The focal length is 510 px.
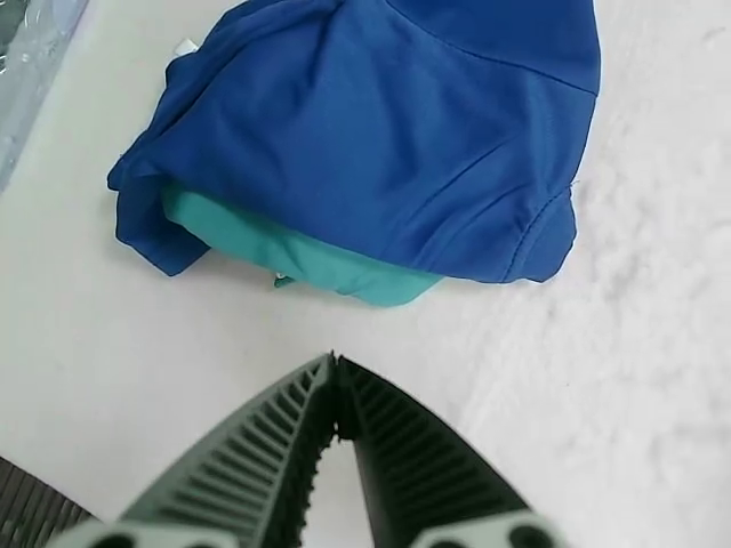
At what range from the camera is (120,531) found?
0.074 metres

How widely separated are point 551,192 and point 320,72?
0.416 feet

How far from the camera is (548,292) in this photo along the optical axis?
27.8 cm

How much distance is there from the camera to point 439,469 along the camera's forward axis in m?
0.091

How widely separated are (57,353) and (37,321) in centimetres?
2.8

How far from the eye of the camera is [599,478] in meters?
0.262

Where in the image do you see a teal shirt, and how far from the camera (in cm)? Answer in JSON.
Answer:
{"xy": [308, 257], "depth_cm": 26.9}

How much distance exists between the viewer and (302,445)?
0.099 m

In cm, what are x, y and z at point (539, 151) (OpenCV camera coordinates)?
(8.4, -6.0, 25.3)

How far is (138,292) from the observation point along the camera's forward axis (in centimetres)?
33.4

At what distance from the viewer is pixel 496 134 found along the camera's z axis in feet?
0.837

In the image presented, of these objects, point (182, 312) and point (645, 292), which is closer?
point (645, 292)

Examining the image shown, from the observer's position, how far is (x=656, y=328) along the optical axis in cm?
26.5

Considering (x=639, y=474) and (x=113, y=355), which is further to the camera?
(x=113, y=355)

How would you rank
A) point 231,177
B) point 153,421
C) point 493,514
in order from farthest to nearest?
point 153,421 → point 231,177 → point 493,514

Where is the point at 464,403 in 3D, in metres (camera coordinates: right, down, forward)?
(0.053, 0.070, 0.281)

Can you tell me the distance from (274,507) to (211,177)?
0.193 metres

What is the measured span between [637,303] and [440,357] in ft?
0.347
